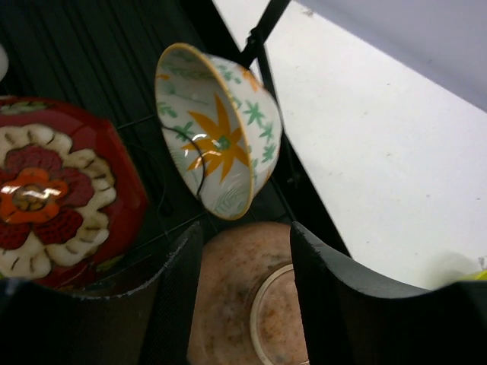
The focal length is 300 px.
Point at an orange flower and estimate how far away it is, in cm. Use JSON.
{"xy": [29, 197], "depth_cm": 12.0}
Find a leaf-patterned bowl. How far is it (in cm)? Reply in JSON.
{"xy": [210, 99], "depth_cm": 22.0}
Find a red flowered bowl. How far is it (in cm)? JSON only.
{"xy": [71, 220], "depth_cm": 13.0}
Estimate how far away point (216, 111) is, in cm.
22.3
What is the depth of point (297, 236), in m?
0.128
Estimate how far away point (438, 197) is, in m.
0.414
